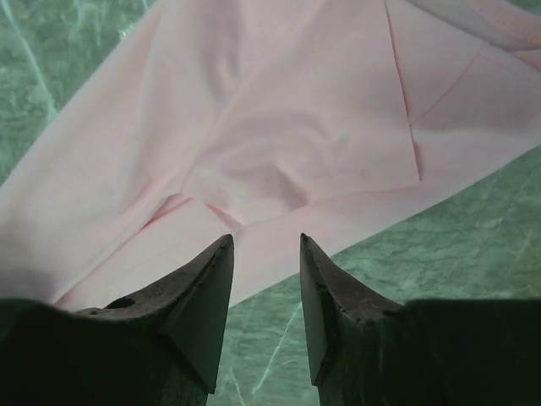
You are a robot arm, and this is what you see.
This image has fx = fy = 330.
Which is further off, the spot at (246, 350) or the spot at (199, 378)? The spot at (246, 350)
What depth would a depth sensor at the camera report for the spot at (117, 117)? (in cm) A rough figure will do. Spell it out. Twenty-six centimetres
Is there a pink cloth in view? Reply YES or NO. YES
